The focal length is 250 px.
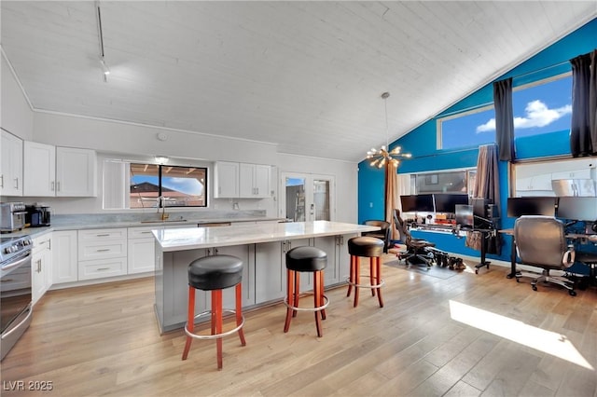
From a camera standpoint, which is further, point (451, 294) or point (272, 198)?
point (272, 198)

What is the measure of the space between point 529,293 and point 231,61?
17.0 feet

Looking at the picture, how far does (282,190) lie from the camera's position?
6496 mm

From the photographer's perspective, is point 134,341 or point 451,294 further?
point 451,294

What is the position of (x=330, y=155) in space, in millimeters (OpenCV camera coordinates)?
(900, -1212, 7082)

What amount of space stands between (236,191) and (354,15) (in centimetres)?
357

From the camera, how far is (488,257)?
16.8ft

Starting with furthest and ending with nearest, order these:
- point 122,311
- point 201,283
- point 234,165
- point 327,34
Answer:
point 234,165, point 327,34, point 122,311, point 201,283

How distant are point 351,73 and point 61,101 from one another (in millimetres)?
4370

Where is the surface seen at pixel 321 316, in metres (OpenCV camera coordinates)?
(0.25, 1.27, 2.73)

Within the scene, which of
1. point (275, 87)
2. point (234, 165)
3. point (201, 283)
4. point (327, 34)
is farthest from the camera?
point (234, 165)

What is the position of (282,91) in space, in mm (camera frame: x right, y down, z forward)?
(-277, -1813, 4301)

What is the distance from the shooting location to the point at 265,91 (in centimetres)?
423

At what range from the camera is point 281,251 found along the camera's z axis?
120 inches

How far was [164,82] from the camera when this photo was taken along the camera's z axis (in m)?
3.65

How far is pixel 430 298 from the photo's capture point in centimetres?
325

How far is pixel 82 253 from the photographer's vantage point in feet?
12.0

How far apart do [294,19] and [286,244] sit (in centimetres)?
275

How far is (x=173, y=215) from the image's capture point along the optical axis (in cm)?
485

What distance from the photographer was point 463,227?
480cm

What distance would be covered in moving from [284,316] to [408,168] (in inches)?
207

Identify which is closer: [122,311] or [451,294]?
[122,311]

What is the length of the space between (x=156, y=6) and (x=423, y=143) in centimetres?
588
